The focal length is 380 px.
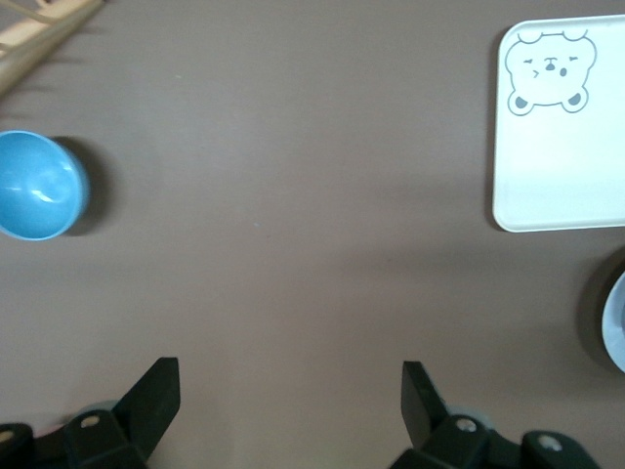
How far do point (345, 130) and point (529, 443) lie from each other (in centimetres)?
45.1

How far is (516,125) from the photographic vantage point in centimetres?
49.8

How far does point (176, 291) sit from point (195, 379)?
0.467 ft

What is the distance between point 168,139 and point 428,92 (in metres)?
0.35

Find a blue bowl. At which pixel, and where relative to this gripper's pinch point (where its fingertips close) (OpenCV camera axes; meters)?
(34,185), offset (-0.365, -0.134, 0.337)

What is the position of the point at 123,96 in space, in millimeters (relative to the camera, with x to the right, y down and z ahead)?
(-252, -188, 494)

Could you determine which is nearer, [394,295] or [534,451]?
[534,451]

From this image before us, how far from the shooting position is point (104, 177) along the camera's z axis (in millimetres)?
515

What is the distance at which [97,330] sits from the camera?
560mm

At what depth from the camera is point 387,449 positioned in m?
0.60

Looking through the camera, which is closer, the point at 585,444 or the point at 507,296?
the point at 507,296

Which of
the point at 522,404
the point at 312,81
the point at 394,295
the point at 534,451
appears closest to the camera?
the point at 534,451

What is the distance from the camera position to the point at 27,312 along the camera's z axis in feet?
1.82

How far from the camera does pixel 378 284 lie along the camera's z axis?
545mm

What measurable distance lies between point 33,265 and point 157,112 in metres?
0.29

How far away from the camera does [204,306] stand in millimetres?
552

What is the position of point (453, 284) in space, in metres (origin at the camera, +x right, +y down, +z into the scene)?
(0.199, 0.066, 0.545)

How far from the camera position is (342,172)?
513mm
